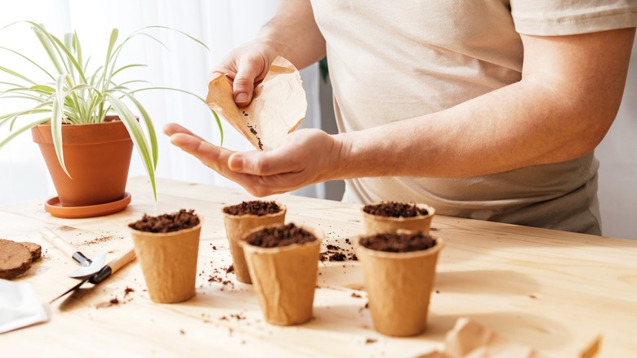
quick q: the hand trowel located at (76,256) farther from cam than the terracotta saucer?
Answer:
Nope.
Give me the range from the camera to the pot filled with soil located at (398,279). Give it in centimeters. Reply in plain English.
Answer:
The distance from the camera to the pot filled with soil located at (398,279) is 81.8 cm.
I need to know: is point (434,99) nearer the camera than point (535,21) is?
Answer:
Nope.
